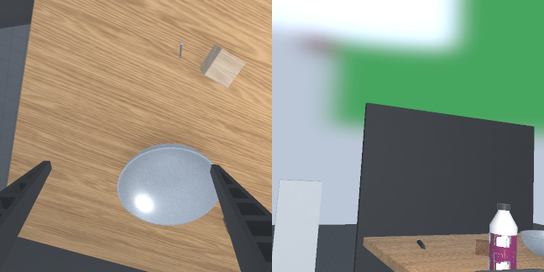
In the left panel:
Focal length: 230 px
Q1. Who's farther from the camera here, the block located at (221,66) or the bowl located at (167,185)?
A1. The bowl

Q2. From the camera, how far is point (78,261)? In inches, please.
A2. 25in

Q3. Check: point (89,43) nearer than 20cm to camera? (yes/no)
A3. No

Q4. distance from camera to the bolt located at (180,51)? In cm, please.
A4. 34cm

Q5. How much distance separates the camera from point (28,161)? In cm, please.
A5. 47cm

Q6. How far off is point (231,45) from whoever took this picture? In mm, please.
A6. 334mm

